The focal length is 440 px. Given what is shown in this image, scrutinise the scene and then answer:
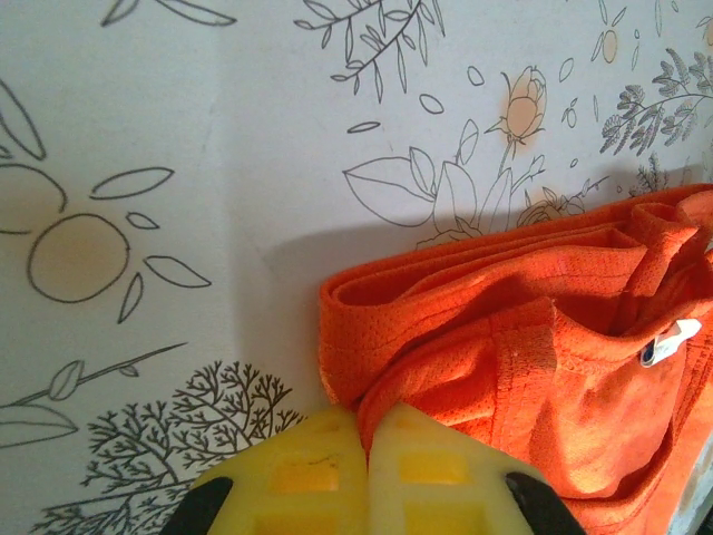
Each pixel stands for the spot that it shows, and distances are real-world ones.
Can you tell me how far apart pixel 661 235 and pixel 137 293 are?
0.14 m

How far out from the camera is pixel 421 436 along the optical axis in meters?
0.07

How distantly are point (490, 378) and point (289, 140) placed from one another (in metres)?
0.06

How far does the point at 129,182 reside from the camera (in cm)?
6.1

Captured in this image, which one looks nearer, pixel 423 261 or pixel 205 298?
pixel 205 298

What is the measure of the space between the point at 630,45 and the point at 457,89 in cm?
8.5

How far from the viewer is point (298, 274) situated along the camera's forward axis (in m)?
0.08

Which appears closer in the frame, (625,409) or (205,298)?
(205,298)

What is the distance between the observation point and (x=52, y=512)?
0.207 ft

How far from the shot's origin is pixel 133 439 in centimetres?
6.8

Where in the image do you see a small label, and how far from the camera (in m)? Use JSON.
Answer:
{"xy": [668, 340], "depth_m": 0.138}

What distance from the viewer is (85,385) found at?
6.2 centimetres

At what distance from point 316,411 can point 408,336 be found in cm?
2.5

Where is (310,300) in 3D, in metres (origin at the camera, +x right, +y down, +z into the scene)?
(-0.010, 0.006, 0.083)

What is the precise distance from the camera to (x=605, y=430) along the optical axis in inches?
5.23

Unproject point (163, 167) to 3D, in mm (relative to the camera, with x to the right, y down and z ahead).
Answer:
(-29, -15, 63)

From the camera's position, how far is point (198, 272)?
0.07 metres

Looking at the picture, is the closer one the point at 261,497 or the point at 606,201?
the point at 261,497
